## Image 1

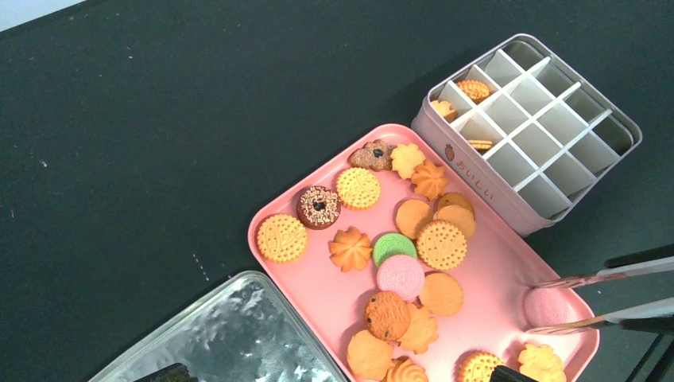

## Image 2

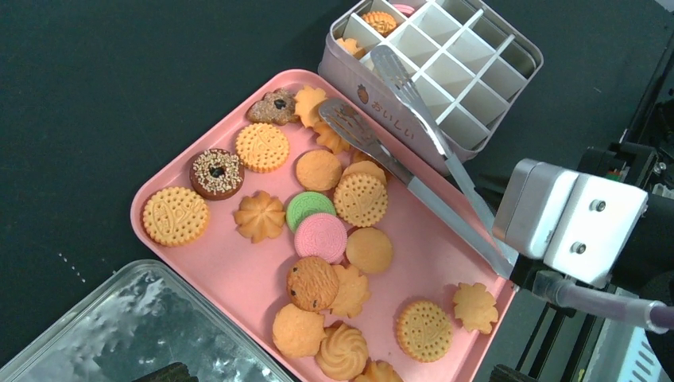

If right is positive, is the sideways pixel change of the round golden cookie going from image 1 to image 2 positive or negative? Negative.
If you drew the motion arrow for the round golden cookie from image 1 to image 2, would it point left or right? Left.
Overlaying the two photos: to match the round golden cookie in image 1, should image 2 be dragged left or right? Right.
